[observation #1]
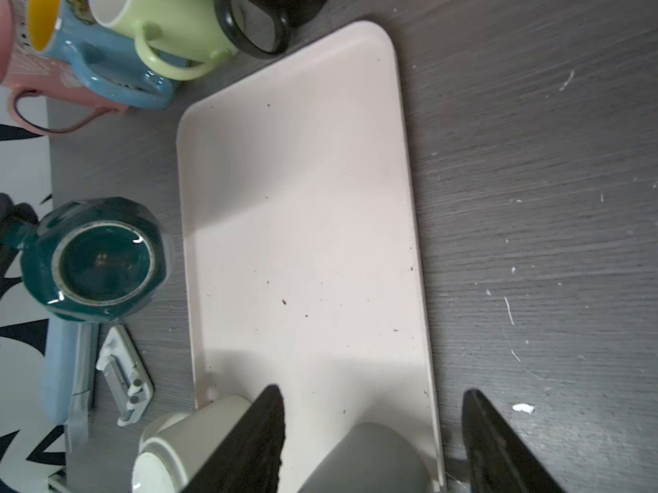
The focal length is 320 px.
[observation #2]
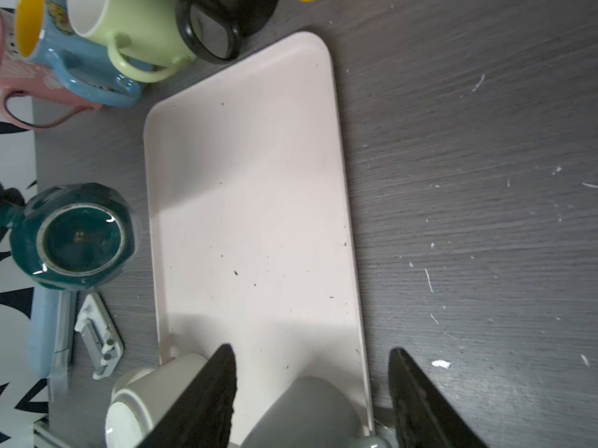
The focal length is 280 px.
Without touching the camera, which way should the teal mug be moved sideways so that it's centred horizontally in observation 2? Right.
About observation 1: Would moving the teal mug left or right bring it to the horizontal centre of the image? Right.
